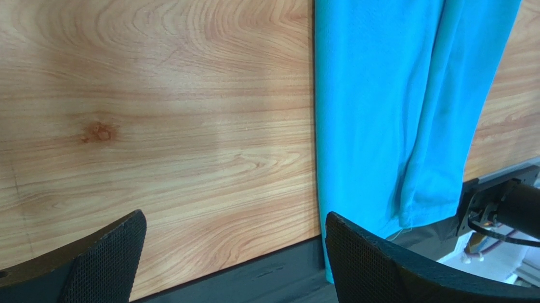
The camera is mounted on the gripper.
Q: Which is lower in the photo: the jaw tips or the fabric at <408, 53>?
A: The jaw tips.
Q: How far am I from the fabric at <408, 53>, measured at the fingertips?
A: Around 19.6 cm.
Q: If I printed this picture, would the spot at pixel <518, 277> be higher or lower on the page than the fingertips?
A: Lower.
